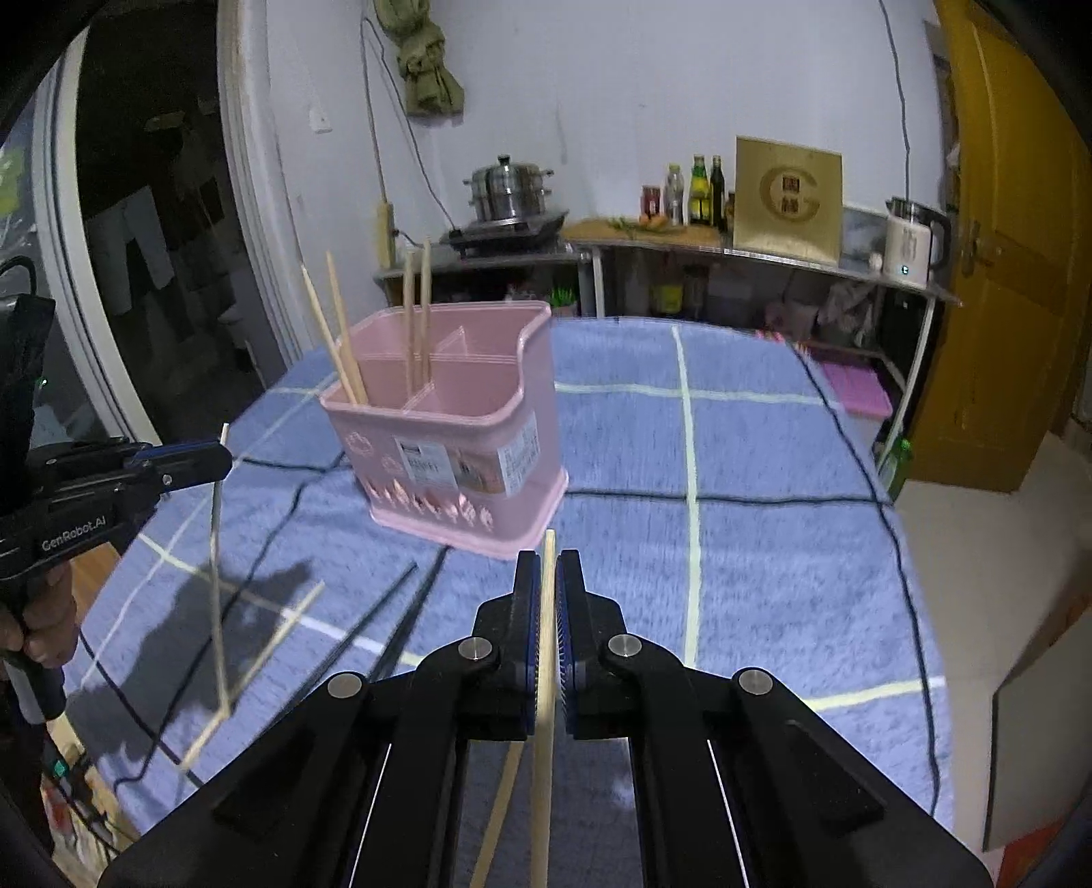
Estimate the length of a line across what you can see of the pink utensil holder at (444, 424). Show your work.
Physical span ≈ 17.7 cm
Edge pixels: (411, 534), (492, 302)
Span in the image = √((492 − 411)² + (534 − 302)²) = 246 px
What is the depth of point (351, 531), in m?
0.31
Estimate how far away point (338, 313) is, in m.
0.26
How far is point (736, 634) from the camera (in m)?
0.21
